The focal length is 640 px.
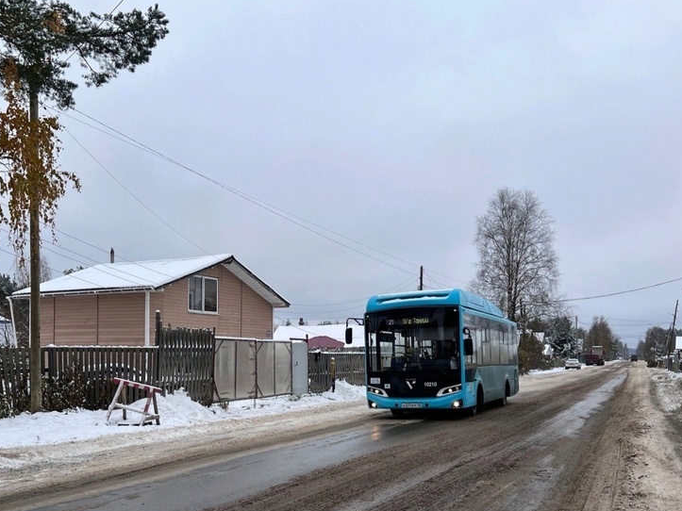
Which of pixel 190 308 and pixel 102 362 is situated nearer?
pixel 102 362

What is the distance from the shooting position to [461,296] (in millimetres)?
16692

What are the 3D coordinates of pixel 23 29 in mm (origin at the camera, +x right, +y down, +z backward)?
(-5475, -3890, -11036)

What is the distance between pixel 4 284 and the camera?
75.1 metres

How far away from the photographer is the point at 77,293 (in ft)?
89.9

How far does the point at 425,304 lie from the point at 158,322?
681 centimetres

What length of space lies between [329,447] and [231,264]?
1946cm

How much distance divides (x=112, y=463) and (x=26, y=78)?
6.96 meters

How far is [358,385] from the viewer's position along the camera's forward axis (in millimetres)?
28744

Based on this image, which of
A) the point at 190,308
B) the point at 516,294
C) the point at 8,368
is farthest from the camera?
the point at 516,294

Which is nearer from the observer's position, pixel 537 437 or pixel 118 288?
pixel 537 437

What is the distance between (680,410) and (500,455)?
38.8ft

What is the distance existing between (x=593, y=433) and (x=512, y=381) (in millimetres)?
9619

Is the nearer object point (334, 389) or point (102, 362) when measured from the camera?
point (102, 362)

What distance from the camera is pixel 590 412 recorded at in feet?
61.8

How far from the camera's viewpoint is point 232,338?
1945 cm

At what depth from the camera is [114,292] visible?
2655 cm

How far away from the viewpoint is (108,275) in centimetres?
2909

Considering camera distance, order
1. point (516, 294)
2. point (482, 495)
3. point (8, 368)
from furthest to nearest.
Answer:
point (516, 294) → point (8, 368) → point (482, 495)

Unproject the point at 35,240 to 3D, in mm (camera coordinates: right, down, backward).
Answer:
(-6515, -311, -13676)

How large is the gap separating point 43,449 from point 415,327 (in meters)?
9.03

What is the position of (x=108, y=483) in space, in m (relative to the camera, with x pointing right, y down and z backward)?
(-3.02, 2.96, -8.36)

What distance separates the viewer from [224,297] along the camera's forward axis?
30.2m
